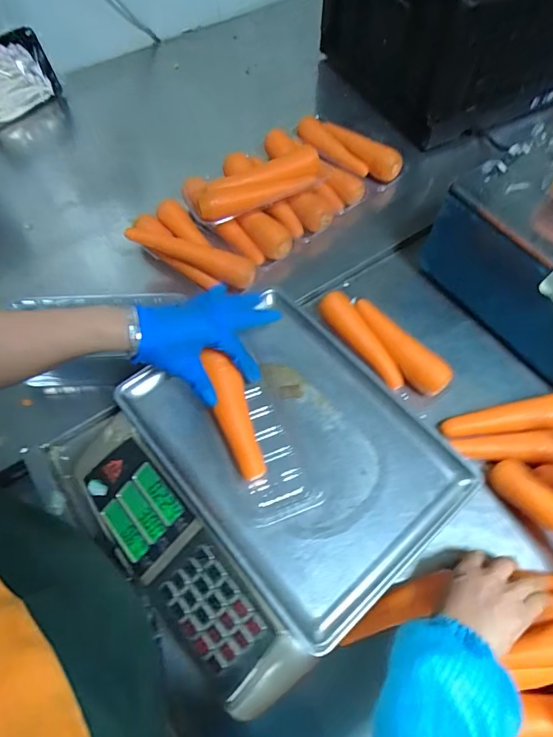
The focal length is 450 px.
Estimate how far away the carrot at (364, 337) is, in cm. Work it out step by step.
Edge pixels: (325, 294), (397, 389)
Physical size ≈ 16.8 cm
Size in the image = √((397 - 325)² + (389 - 294)²) = 119 px
Depth = focal length · physical size / size in the image = 450 · 16.8 / 119 = 63.5 cm
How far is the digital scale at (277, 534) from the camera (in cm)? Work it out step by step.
Edge pixels: (62, 366), (342, 641)
Physical size ≈ 45.2 cm
Size in the image = √((342 - 62)² + (641 - 366)²) = 392 px
Depth = focal length · physical size / size in the image = 450 · 45.2 / 392 = 51.9 cm
